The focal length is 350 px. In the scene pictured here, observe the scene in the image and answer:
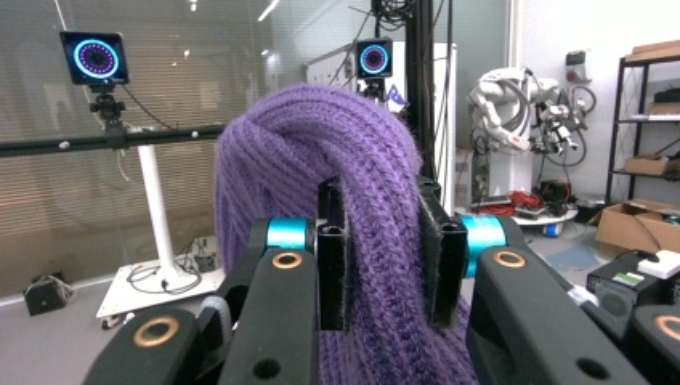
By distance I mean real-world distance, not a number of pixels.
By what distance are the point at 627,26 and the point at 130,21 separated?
3.355m

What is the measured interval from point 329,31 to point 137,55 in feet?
3.805

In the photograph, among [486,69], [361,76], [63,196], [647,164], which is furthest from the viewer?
[486,69]

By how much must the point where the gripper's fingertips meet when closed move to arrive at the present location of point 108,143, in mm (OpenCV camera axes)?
(-656, -141, 852)

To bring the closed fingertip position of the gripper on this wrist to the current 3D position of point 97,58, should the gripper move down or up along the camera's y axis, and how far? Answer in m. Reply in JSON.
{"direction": "up", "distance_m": 0.347}

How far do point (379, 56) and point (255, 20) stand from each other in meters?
1.273

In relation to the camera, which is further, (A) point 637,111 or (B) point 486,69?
(B) point 486,69

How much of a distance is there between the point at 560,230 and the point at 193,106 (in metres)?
2.753

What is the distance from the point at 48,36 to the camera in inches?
66.12

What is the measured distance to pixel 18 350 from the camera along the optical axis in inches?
66.12

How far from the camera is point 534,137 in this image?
2690 millimetres

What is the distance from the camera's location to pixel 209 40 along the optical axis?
2.000 meters

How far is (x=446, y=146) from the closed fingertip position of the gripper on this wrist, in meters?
1.820

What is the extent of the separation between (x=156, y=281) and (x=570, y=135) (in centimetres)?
304.6

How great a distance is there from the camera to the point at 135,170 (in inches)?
85.33

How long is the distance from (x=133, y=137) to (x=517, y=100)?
8.630 feet

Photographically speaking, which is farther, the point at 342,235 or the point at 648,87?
the point at 648,87

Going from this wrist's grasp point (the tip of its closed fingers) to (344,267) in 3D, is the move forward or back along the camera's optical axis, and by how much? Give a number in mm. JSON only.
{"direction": "back", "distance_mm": 30}

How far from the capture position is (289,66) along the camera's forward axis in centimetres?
224.0

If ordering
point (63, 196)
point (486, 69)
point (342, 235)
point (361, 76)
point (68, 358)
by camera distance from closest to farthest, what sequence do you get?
point (342, 235) → point (361, 76) → point (68, 358) → point (63, 196) → point (486, 69)

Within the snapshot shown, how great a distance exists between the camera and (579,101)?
280.6cm

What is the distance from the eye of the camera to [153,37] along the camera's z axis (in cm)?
187.1

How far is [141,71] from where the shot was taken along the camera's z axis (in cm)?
188.0

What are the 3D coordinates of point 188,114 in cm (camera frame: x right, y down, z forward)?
(-88.8, -45.2, 203.1)

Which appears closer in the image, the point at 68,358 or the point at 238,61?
the point at 68,358

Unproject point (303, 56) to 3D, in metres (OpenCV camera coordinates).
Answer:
(-0.237, -0.879, 2.266)

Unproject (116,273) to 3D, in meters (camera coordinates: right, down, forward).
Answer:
(-1.418, 0.517, 2.191)
